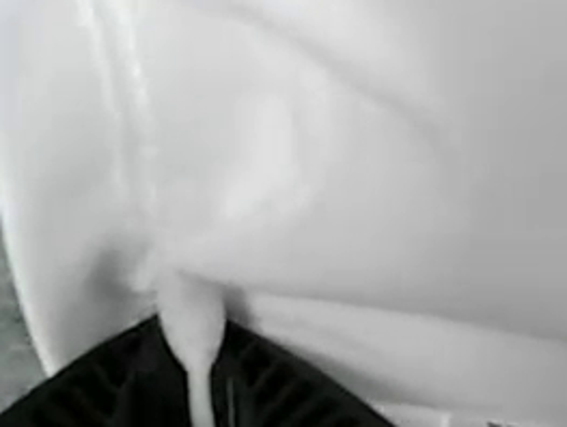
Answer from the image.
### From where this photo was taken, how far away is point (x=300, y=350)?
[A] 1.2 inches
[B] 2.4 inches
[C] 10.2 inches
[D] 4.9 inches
D

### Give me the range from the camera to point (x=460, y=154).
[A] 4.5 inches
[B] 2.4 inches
A

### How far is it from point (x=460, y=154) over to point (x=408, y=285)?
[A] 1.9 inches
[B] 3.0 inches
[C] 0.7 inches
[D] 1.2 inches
C

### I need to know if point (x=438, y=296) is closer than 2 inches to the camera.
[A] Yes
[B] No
B

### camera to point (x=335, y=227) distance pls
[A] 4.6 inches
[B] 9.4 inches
A

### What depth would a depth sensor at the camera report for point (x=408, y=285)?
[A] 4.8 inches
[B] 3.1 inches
A

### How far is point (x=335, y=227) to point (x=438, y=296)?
0.7 inches

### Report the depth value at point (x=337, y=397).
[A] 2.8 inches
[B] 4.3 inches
B

